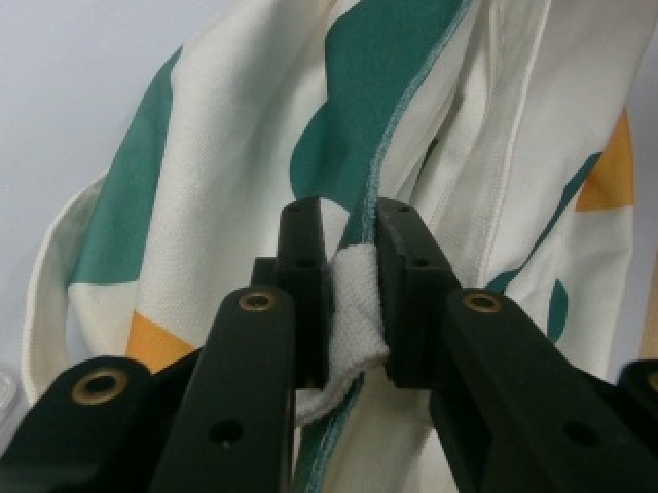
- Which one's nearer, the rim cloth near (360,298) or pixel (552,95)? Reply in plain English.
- Should be the rim cloth near (360,298).
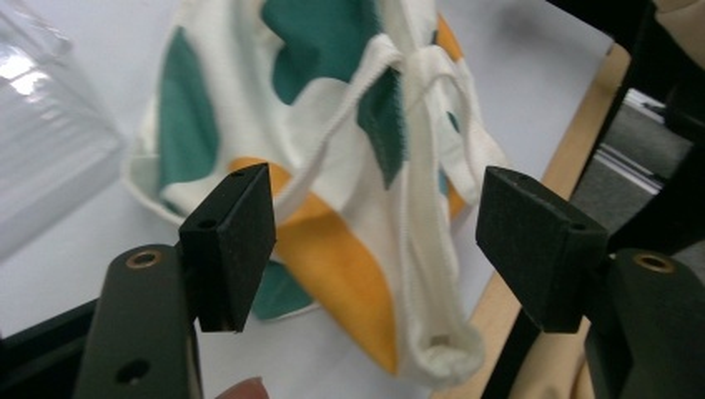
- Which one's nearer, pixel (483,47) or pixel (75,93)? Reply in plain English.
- Should be pixel (75,93).
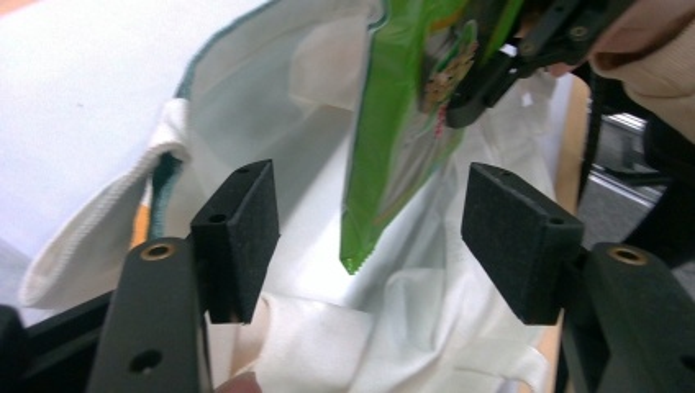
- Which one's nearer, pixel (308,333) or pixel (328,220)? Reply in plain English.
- Should be pixel (308,333).
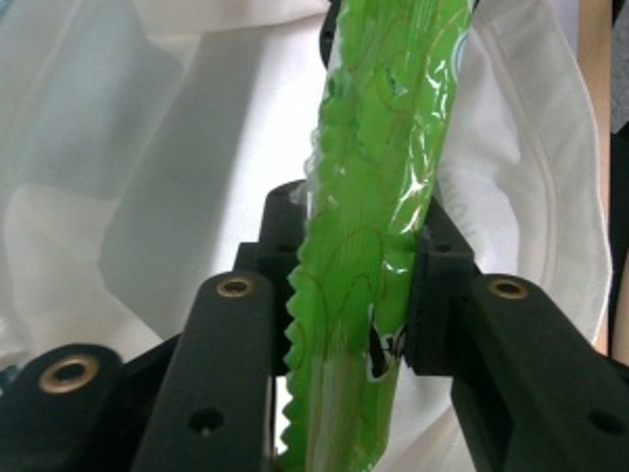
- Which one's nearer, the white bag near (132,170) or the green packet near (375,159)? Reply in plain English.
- Should be the green packet.
